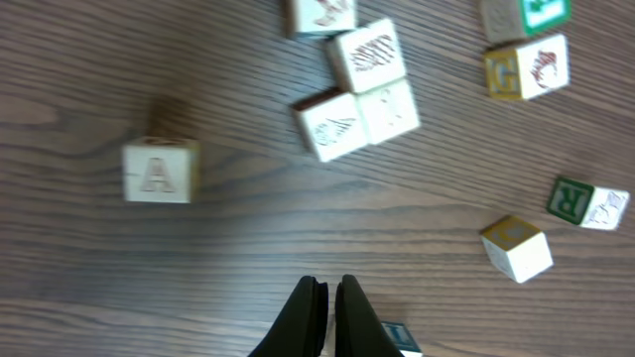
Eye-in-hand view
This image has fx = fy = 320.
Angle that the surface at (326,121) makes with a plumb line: 88 deg
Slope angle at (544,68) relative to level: 1 deg
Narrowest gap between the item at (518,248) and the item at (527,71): 9.1 centimeters
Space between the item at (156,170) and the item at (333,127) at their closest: 5.8 centimeters
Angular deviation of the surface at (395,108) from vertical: 89 deg
